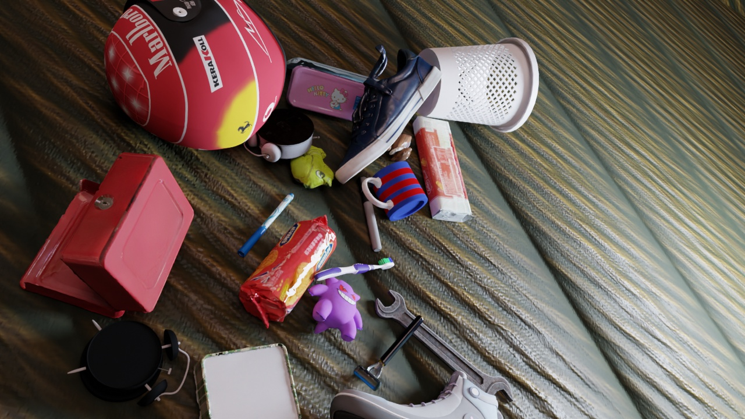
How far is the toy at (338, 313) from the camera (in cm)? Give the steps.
Edges: (344, 281), (344, 340)
True size across the line of sight ≈ 8.6 cm
Size in pixels = 340 − 281 = 59 px
Focal length ≈ 530 px
Depth = focal length × true size ÷ size in pixels = 530 × 8.6 ÷ 59 = 77.3 cm
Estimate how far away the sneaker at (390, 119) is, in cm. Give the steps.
Edges: (400, 49), (355, 175)
True size across the line of sight ≈ 23.4 cm
Size in pixels = √((400 − 355)² + (175 − 49)²) = 134 px
Depth = focal length × true size ÷ size in pixels = 530 × 23.4 ÷ 134 = 92.6 cm
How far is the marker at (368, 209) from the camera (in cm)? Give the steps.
Edges: (362, 176), (378, 251)
True size across the line of sight ≈ 13.1 cm
Size in pixels = √((378 − 362)² + (251 − 176)²) = 77 px
Depth = focal length × true size ÷ size in pixels = 530 × 13.1 ÷ 77 = 90.2 cm
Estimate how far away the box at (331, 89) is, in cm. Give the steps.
Edges: (287, 67), (364, 87)
True size across the line of sight ≈ 15.0 cm
Size in pixels = √((364 − 287)² + (87 − 67)²) = 80 px
Depth = focal length × true size ÷ size in pixels = 530 × 15.0 ÷ 80 = 99.4 cm
